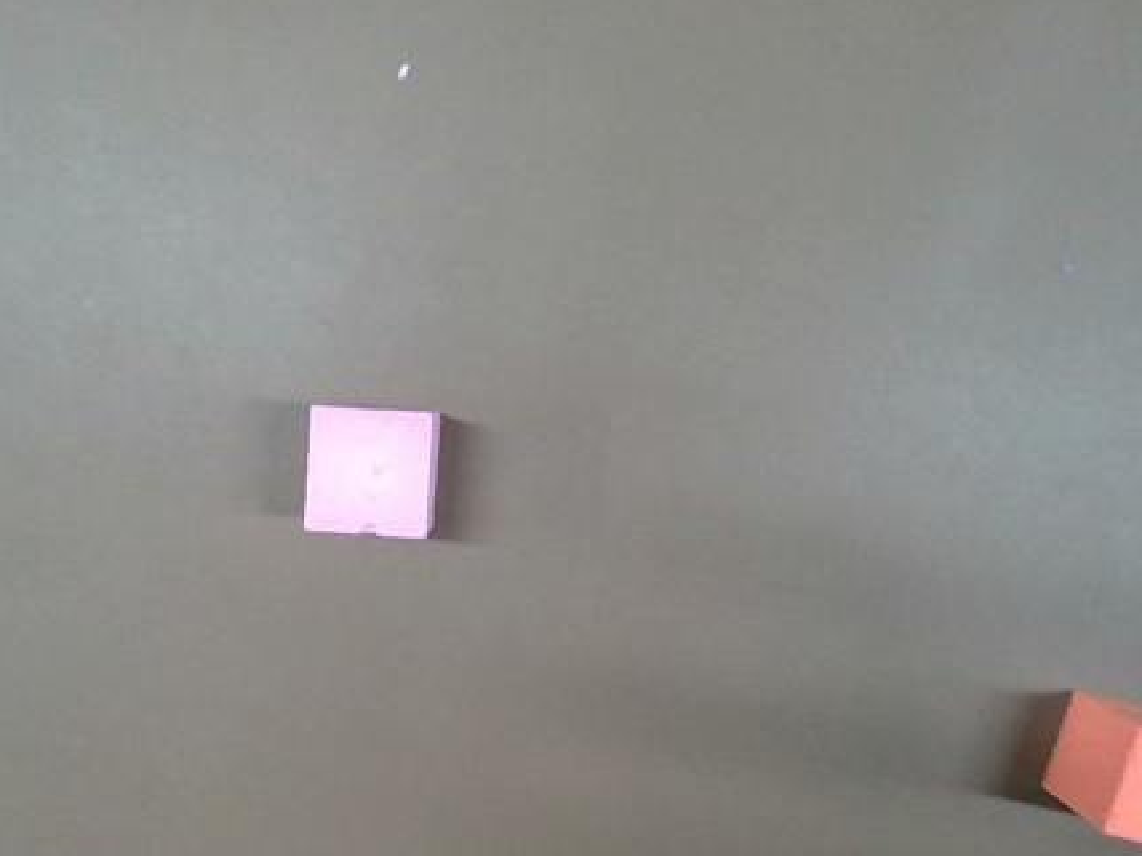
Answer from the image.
Determine the physical width of the pink block at (369, 457). (Unit: centimetres)
Answer:
6.3 centimeters or so.
